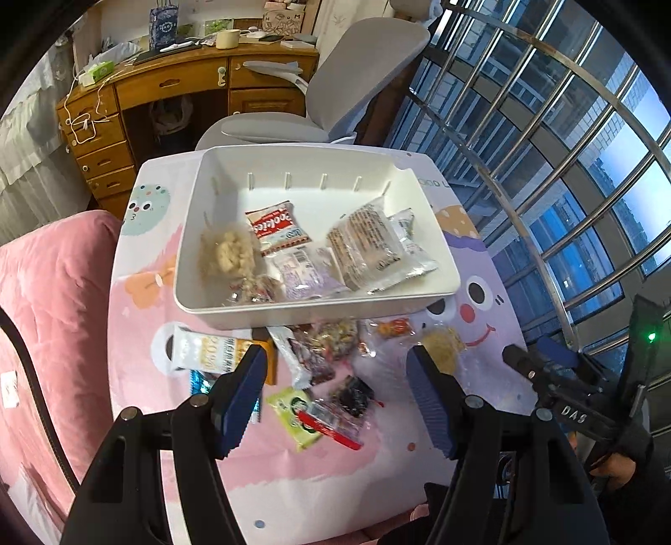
Question: Guess how far the dark packet at (354, 394) is from the lens.
Answer: roughly 0.268 metres

Question: Can you tell how far the green packet at (293, 413) is from the camera?
Answer: roughly 0.250 metres

Question: How far from the camera would you say the white bin at (423, 209) is?
Answer: roughly 0.345 metres

Question: How much distance lies between the white-and-orange bar at (209, 350) and the dark packet at (354, 394), point to point?
Answer: roughly 0.167 metres

Question: I'd like to know the distance between the grey chair at (356, 84) and the white bin at (423, 209).
Answer: roughly 0.428 metres

Question: What is the true 3D distance from the surface at (450, 437) to the surface at (409, 415)?
Answer: roughly 0.261 metres

Question: Which of the surface at (290, 430) and the grey chair at (356, 84) is at the greater distance from the camera?
Answer: the grey chair at (356, 84)

Question: Roughly how far is the surface at (448, 236) from the green packet at (293, 413) in the actual scene?
Answer: roughly 0.395 metres

